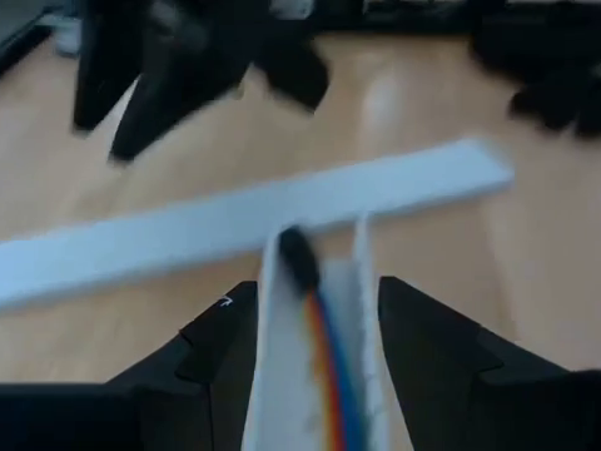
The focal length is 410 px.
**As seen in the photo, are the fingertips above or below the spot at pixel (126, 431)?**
above

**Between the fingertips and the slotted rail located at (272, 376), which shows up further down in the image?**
the slotted rail located at (272, 376)

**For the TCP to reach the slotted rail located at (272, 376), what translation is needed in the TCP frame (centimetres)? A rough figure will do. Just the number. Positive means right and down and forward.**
(-1, +8, +7)

